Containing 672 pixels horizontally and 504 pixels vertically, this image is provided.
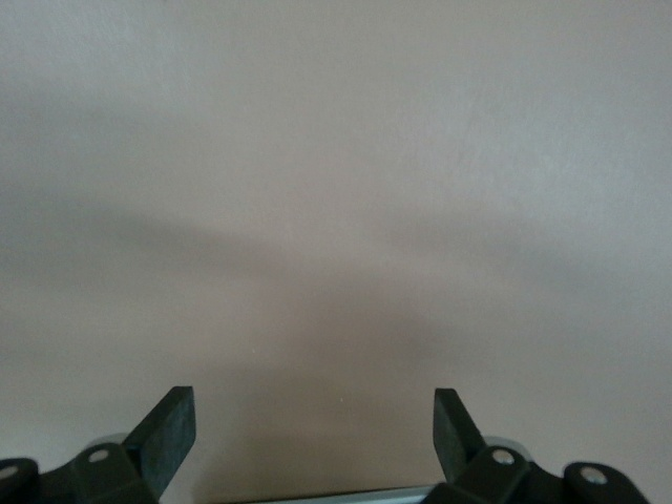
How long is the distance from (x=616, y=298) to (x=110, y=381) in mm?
473

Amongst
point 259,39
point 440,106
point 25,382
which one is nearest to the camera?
point 259,39

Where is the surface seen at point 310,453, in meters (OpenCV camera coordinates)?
(-0.029, 0.196, 0.404)

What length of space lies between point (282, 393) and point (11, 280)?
0.251m

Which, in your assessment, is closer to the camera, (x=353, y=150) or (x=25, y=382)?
(x=353, y=150)

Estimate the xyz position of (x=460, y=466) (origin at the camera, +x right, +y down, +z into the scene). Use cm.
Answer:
(3.5, 6.1, 11.8)

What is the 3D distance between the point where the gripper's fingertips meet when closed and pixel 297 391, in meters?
0.229

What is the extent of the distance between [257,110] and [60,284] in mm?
221

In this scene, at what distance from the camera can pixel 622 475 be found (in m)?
0.098

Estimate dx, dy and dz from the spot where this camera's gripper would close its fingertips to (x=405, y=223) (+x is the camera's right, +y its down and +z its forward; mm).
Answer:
(66, -90, 178)

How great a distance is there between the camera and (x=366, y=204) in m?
0.336

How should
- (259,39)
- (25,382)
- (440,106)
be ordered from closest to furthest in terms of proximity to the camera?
(259,39), (440,106), (25,382)

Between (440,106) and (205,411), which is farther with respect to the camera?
(205,411)

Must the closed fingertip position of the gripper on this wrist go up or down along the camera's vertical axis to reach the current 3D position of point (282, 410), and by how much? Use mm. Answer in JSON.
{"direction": "down", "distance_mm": 84}

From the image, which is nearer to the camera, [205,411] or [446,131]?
[446,131]

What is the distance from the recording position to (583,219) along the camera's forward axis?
1.151 feet

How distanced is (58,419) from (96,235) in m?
0.186

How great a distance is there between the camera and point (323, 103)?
31.3 centimetres

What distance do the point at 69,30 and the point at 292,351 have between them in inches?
11.85

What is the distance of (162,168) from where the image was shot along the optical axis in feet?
1.047

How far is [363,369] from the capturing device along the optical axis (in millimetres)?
380

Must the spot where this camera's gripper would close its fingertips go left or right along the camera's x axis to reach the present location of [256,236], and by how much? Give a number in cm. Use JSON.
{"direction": "left", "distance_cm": 5.8}

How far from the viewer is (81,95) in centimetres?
30.1

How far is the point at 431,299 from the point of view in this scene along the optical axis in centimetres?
36.4

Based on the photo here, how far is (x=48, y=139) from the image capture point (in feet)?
1.011

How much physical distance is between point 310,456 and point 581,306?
0.977 feet

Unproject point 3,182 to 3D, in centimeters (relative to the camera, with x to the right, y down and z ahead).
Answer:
(-26.2, -5.8, 31.5)
